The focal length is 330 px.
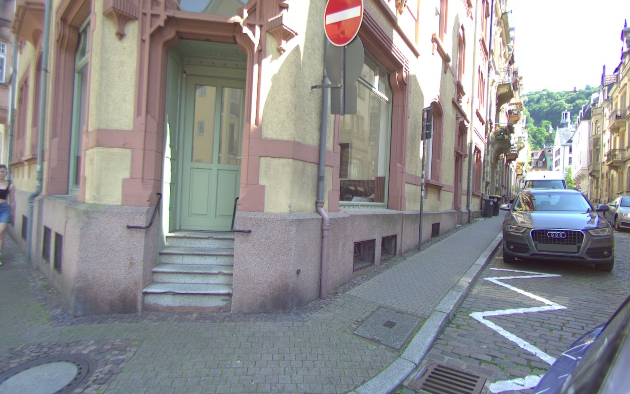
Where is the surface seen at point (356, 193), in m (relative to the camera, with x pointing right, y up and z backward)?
(1.26, 0.00, -8.97)

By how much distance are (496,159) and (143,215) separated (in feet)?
78.6

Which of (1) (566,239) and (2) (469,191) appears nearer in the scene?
(1) (566,239)

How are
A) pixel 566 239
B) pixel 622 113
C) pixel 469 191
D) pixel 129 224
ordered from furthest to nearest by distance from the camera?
1. pixel 622 113
2. pixel 469 191
3. pixel 566 239
4. pixel 129 224

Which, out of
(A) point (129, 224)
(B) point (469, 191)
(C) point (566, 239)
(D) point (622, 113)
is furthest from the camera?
(D) point (622, 113)

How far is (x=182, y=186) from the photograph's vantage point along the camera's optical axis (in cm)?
471

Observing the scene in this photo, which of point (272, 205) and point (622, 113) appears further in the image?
point (622, 113)

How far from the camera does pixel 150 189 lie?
376 cm

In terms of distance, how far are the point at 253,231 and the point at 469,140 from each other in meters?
12.5

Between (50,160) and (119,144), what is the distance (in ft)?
10.6

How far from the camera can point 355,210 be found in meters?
5.27

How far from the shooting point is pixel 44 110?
20.0 feet

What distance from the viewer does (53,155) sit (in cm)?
583

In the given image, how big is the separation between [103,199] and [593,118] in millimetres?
65153

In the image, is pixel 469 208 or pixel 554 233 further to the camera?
pixel 469 208

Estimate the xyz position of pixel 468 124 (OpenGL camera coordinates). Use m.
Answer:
(6.35, 2.65, -13.10)

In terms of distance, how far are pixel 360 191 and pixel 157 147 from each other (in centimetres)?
602

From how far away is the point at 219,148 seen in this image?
190 inches

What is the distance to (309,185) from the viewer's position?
165 inches

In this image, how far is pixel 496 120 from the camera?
21151 millimetres

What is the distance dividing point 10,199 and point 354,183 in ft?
24.6

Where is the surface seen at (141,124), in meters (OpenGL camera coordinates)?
(-1.92, 0.75, -3.70)

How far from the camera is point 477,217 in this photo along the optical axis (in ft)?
51.1
